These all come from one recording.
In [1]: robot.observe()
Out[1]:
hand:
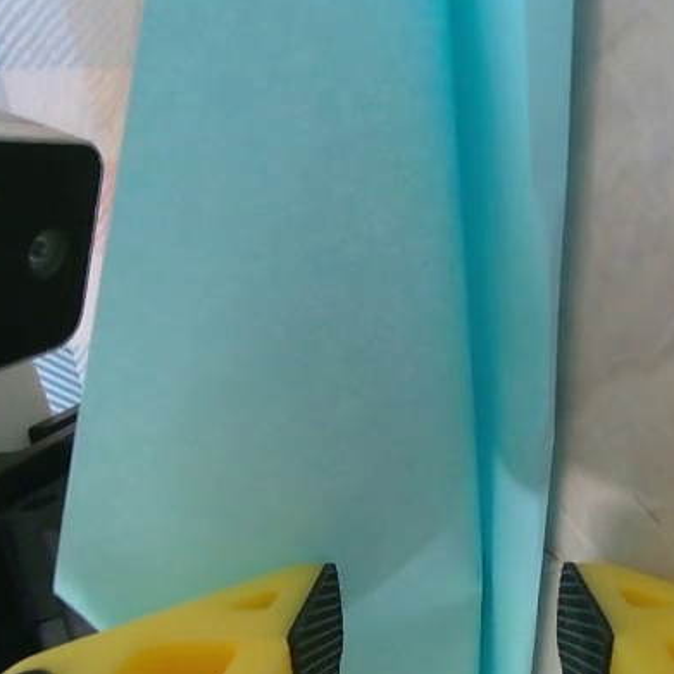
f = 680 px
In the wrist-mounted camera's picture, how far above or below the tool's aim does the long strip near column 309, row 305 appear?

The tool-frame vertical offset from the gripper line to the long strip near column 309, row 305 comes out to 3.8 cm up.

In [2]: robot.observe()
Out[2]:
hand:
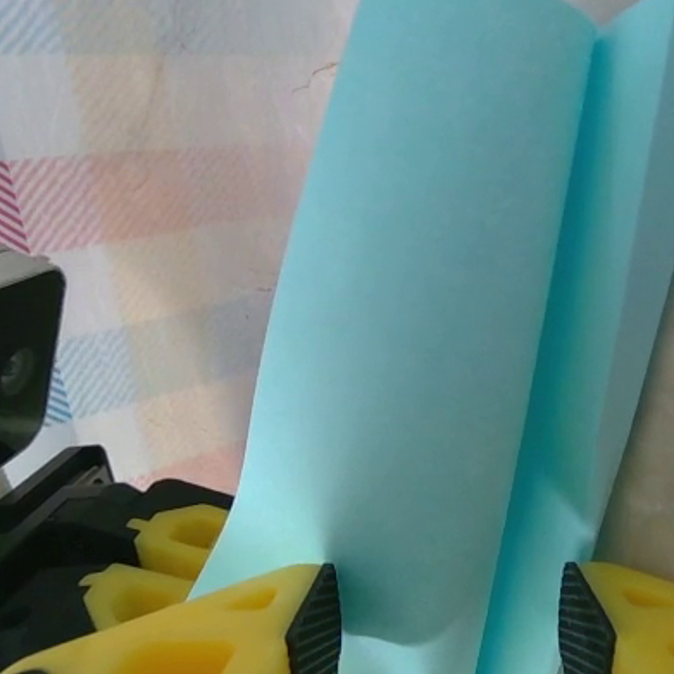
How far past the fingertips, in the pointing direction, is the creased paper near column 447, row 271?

The axial distance from the jaws to the creased paper near column 447, row 271 is 0.8 cm.

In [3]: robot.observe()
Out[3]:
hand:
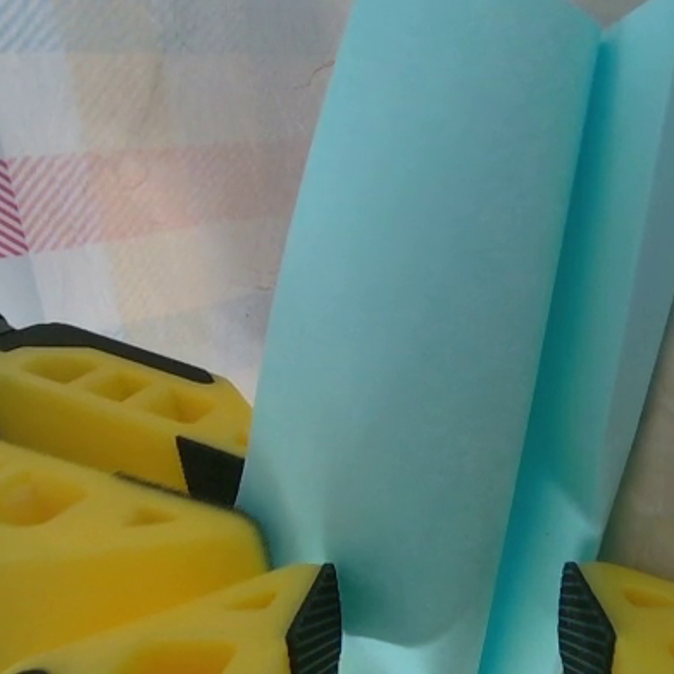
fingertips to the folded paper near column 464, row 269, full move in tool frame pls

Relative to the gripper's fingertips, the folded paper near column 464, row 269 is positioned 0.2 cm right, 4.5 cm up and 0.7 cm forward.

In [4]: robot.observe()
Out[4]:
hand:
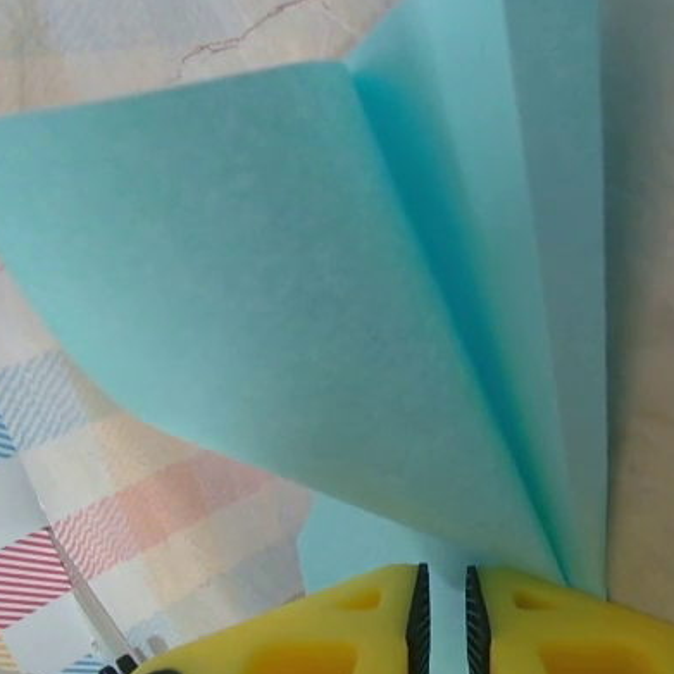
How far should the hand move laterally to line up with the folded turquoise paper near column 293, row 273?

The side-to-side move that centers the gripper on the folded turquoise paper near column 293, row 273 is 1.5 cm left.

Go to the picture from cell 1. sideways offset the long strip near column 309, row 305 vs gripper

The left-right offset of the long strip near column 309, row 305 with respect to the end effector is 1.8 cm left.

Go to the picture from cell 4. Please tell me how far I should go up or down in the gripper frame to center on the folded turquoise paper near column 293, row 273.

In the end effector frame, the vertical misalignment between the approach axis and the folded turquoise paper near column 293, row 273 is 5.0 cm up.

